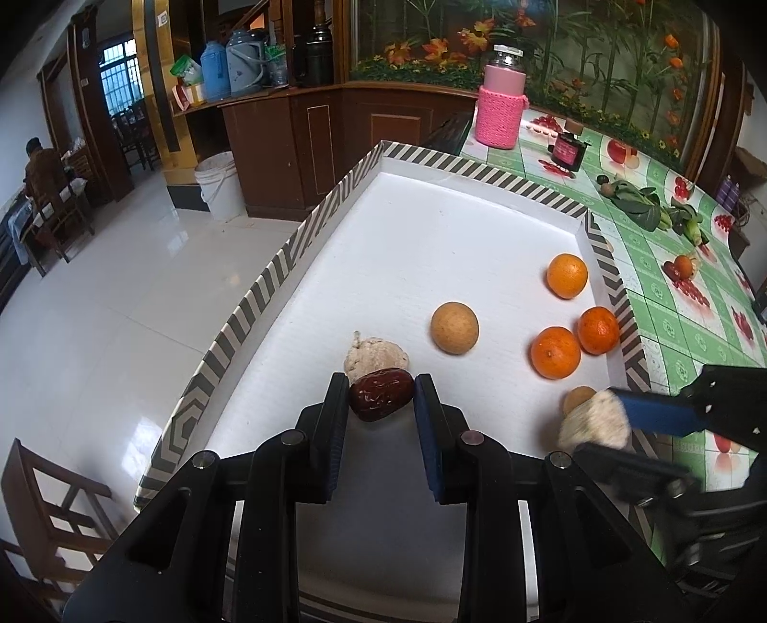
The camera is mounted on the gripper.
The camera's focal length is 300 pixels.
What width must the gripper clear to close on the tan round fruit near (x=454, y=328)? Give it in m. Maybe 0.027 m.
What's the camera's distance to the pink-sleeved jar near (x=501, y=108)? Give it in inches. The depth is 13.9 in.
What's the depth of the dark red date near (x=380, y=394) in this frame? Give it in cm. Maybe 11.1 cm.
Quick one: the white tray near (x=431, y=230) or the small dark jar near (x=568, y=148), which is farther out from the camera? The small dark jar is the more distant one.
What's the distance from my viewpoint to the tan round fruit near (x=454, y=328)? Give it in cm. The tan round fruit near (x=454, y=328) sits about 14.6 cm away.
